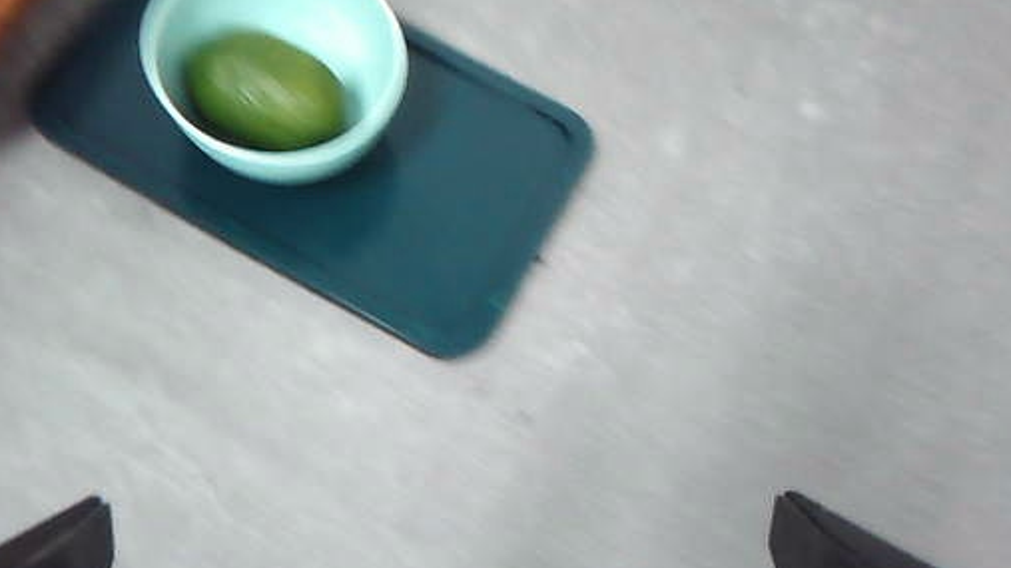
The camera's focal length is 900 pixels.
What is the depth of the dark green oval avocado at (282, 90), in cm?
43.6
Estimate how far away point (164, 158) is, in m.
0.463
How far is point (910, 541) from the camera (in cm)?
43.8
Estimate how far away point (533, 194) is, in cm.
48.1
